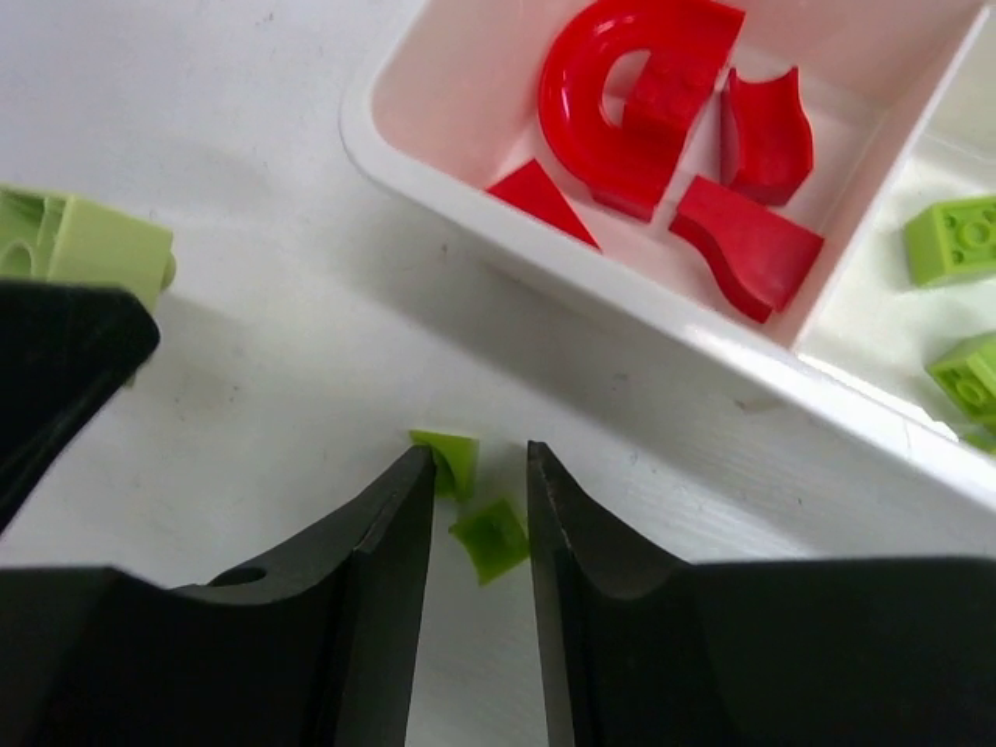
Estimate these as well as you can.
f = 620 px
Tool tip moves 1.1 cm along its heading. Still short of the small green lego at (953, 237) afterwards? -> Yes.
Is the small green lego at (953, 237) right of the gripper or left of it? -> Right, that's it.
What depth would a depth sensor at the camera report for the glossy lime brick at (492, 536)? -> Around 15.6 cm.
Please report the left/right offset of the glossy lime brick at (492, 536) from the gripper. -> Around 0.3 cm to the right.
